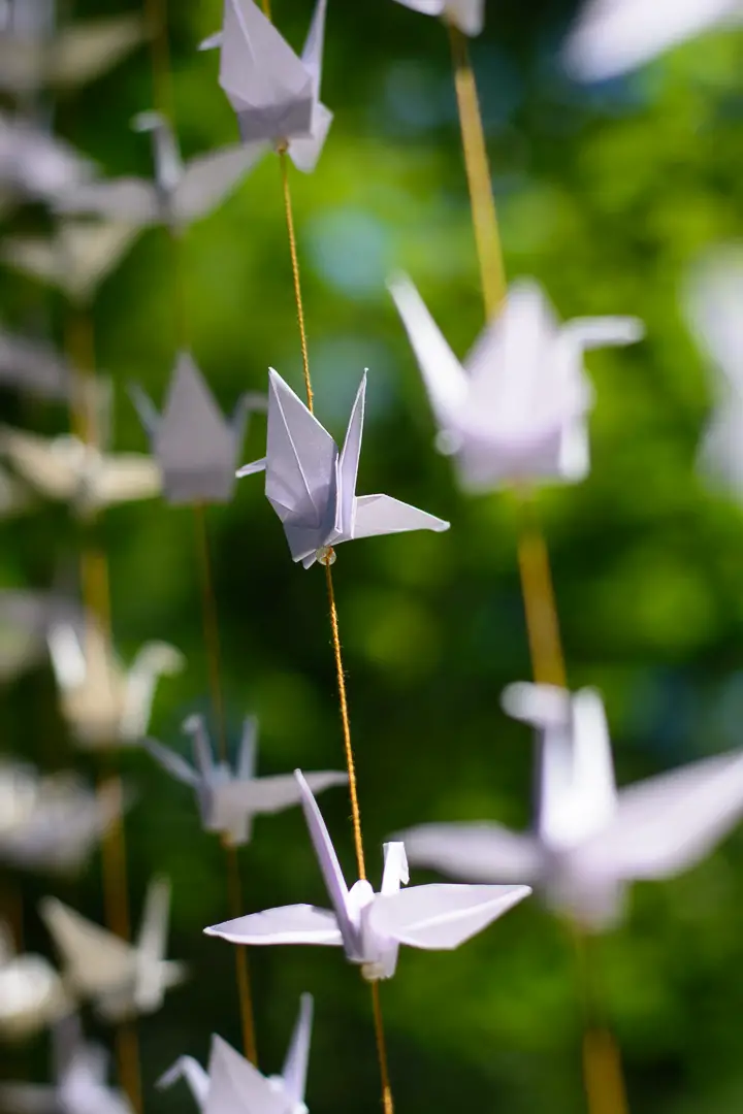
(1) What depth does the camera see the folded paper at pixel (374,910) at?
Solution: Roughly 16.0 in.
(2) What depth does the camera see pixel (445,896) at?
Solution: Roughly 15.8 in.
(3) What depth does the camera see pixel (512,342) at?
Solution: Roughly 18.5 in.
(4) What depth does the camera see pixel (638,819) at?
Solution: Roughly 16.1 in.
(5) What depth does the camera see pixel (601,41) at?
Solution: Roughly 18.4 in.
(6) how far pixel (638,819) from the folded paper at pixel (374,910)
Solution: Somewhere around 2.7 in.
